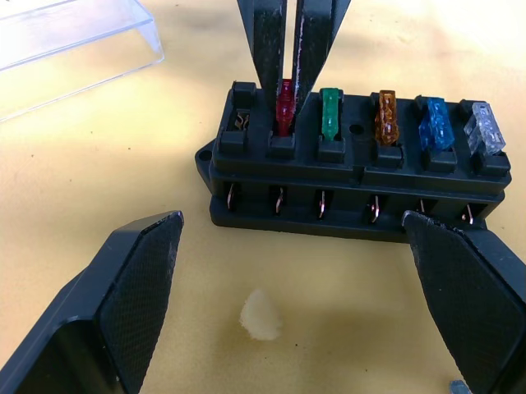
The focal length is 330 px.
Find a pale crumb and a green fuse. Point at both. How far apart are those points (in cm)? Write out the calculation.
Pale crumb: at (260, 318), depth: about 10.3 cm
Green fuse: at (329, 93), depth: about 10.8 cm
Offset across the image: about 7.7 cm
Depth offset = 10.8 - 10.3 = 0.5 cm
Total distance = sqrt(offset across the image^2 + depth offset^2) = sqrt(7.7^2 + 0.5^2) = 7.7 cm
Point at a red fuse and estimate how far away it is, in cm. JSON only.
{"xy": [285, 106], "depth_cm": 10.0}
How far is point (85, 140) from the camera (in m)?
0.142
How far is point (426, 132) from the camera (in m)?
0.104
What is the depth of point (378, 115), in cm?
10.8
